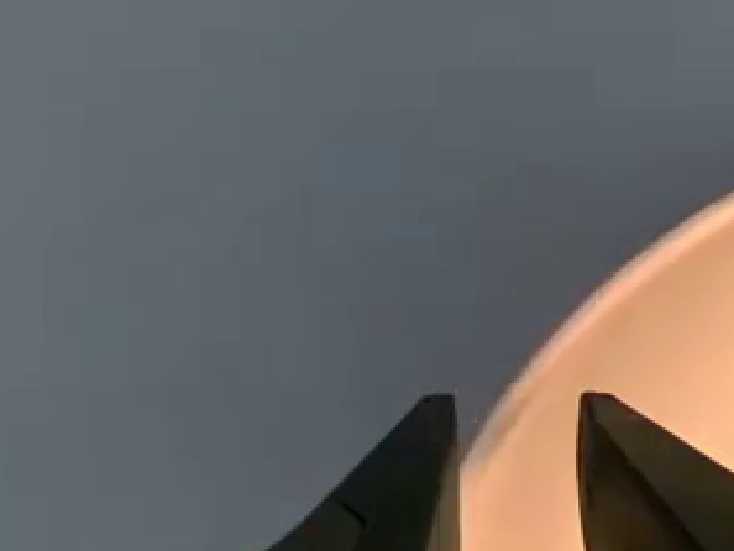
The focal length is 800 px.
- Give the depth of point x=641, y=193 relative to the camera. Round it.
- Point x=641, y=193 sits about 13 cm away.
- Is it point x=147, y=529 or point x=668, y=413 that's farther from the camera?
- Point x=147, y=529 is further away.
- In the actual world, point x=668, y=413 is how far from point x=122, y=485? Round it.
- Best guess: 10 cm.
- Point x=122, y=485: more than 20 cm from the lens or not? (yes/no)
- No
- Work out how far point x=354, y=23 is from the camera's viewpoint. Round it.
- Somewhere near 13 cm.
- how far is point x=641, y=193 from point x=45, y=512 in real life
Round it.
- 12 cm or so.
